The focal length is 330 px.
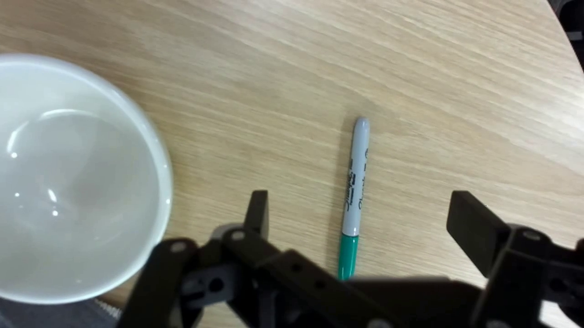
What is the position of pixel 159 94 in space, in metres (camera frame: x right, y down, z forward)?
(-0.087, -0.046, 0.217)

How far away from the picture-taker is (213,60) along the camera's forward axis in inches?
8.46

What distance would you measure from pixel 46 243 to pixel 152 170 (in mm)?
89

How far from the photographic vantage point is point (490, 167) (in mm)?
250

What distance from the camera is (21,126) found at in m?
0.191

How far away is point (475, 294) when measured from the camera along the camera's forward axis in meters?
0.091

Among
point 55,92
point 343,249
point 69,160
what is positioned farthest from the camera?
point 343,249

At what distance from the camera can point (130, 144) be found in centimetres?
20.8

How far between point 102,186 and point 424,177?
0.726 ft

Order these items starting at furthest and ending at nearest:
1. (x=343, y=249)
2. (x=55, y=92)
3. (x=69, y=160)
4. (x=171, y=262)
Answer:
1. (x=343, y=249)
2. (x=69, y=160)
3. (x=55, y=92)
4. (x=171, y=262)

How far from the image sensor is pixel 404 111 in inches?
9.19

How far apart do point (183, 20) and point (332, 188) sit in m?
0.148

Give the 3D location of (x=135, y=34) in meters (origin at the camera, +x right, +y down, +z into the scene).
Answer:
(-0.098, -0.081, 0.208)

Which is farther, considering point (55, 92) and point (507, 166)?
point (507, 166)

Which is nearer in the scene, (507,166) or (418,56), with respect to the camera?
(418,56)

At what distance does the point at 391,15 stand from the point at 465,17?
0.051 meters

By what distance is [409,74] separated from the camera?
0.228m

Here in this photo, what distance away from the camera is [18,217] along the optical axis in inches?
7.72

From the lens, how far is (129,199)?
217 mm

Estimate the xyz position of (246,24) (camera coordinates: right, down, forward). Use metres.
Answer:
(-0.030, -0.089, 0.212)

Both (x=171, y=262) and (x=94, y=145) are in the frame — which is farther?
(x=94, y=145)

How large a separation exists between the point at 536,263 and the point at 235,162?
0.177 metres

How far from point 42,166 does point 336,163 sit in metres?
0.185
